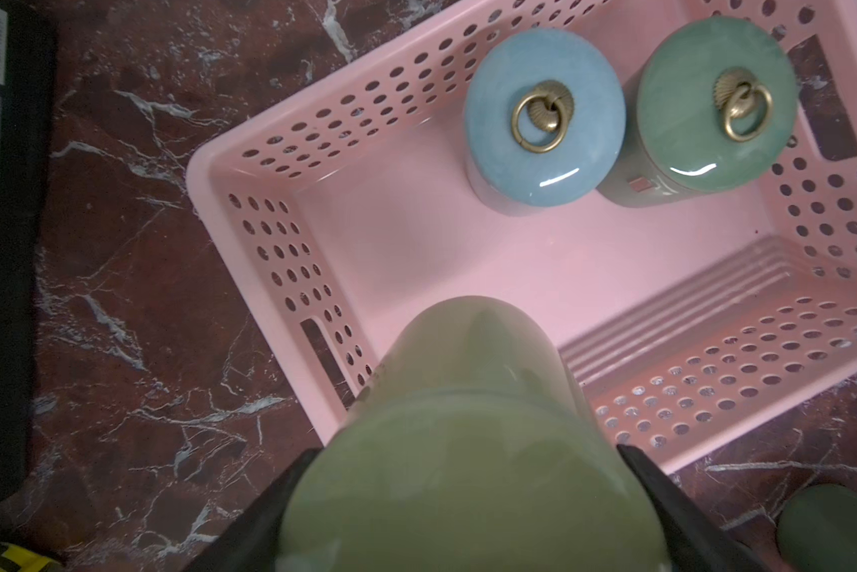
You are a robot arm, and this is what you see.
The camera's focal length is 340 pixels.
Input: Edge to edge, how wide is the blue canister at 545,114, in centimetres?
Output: 7.8
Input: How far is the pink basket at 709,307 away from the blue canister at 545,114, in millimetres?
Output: 208
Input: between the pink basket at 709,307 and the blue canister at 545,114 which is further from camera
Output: pink basket
